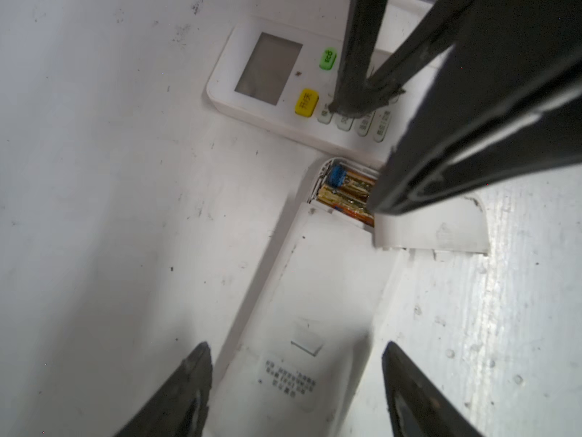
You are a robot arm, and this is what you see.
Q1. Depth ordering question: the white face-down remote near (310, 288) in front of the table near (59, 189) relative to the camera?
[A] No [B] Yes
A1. [B] Yes

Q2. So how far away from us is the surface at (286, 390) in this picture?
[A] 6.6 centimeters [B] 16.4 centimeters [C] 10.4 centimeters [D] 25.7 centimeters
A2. [C] 10.4 centimeters

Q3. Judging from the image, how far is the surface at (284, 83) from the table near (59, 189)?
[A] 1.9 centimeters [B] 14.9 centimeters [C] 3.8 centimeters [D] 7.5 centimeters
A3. [B] 14.9 centimeters

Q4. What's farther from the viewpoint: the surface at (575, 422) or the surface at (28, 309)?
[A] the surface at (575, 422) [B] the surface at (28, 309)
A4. [B] the surface at (28, 309)

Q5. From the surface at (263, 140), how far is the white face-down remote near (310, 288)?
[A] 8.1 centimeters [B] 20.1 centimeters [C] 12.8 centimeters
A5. [A] 8.1 centimeters

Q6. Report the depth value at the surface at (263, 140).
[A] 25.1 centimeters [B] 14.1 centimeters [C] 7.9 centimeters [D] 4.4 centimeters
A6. [B] 14.1 centimeters

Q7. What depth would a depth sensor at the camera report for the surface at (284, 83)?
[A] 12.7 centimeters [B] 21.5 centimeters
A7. [A] 12.7 centimeters

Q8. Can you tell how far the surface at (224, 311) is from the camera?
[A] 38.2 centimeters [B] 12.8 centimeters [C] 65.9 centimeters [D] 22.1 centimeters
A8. [B] 12.8 centimeters

